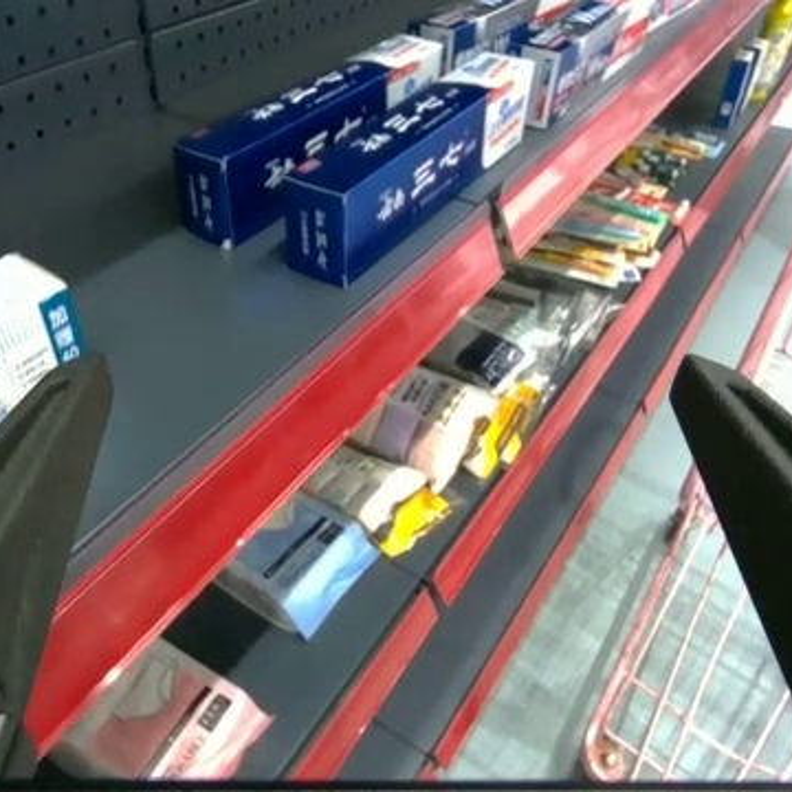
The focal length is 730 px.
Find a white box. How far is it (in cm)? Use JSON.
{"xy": [502, 73], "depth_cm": 46.4}
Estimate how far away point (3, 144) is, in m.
0.502
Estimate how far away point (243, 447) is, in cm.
30.4
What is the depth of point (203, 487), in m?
0.290
